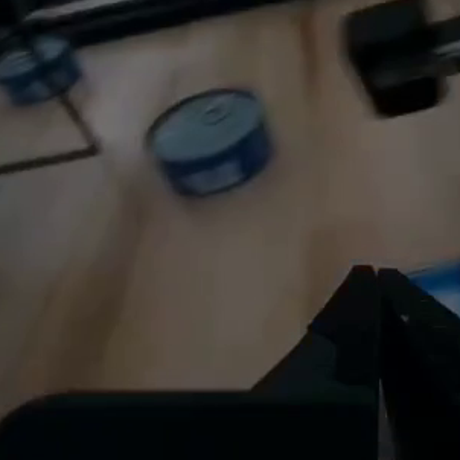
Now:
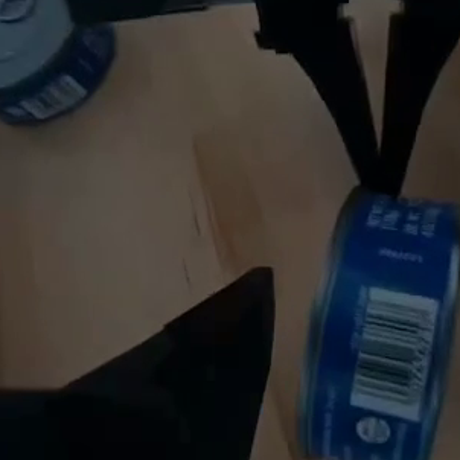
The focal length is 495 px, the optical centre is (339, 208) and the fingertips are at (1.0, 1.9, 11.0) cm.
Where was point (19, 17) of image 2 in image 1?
[213, 122]
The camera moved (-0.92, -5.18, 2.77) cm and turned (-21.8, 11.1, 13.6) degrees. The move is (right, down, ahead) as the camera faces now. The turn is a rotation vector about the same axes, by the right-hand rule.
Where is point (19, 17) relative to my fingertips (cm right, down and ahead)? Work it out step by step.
Match in image 1: (213, 122)
Lens distortion: small
With the camera's turn undone = (213, 122) rotated by (21.8, -11.1, -13.6) degrees = (28, -57)
Parallax in y = -57 - 17 = -74 px
Pixels from centre = -57 - 208 = -265 px
Depth = (focal length · move down - pixels from centre · move ahead) / parallax = (495 · (-5.18) - (-265) · 2.77) / (-74) = (-2564.1 - (-734.05)) / (-74) = -1830.05 / (-74) = 24.7 cm
Right of the camera ≈ -16.2 cm
Down from the camera ≈ -9.6 cm
Offset = (right, down, depth) - fingertips = (-16.2, -9.6, 24.7) - (1.0, 1.9, 11.0) = (-17.2, -11.5, 13.7) cm
Between the fingers? no
